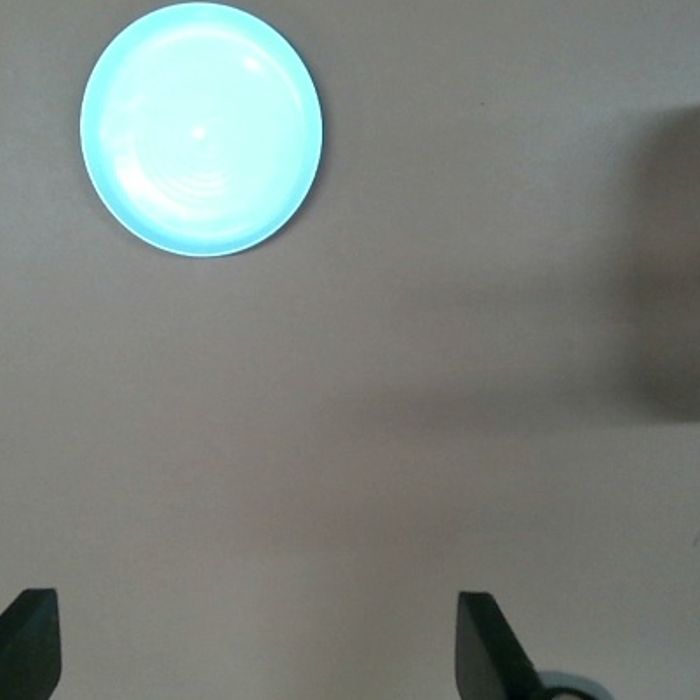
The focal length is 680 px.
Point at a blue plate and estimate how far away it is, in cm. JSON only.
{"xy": [199, 105], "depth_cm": 52.2}
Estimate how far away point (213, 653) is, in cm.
62.6
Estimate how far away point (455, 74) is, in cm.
51.8
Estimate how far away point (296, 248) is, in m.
0.548
